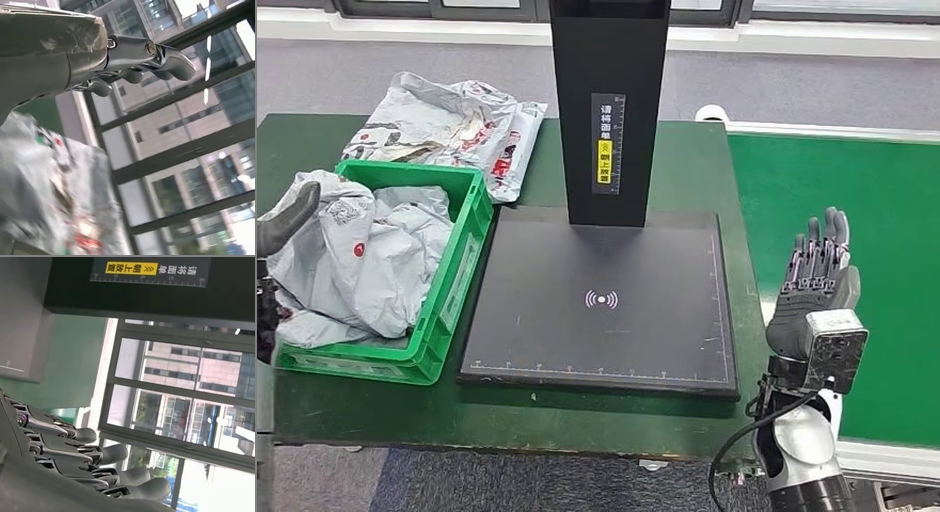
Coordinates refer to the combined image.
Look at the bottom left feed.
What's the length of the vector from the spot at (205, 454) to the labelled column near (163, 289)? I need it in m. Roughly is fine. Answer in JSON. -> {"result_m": 1.9}
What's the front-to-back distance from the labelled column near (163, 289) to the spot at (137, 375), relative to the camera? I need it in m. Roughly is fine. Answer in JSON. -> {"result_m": 1.9}
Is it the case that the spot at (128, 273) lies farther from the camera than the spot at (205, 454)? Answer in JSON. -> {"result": false}
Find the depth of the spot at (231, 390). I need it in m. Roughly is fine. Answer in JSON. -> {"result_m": 2.0}
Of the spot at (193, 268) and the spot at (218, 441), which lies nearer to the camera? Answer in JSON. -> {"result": "spot at (193, 268)"}
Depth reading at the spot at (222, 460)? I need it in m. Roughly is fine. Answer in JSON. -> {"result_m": 1.9}
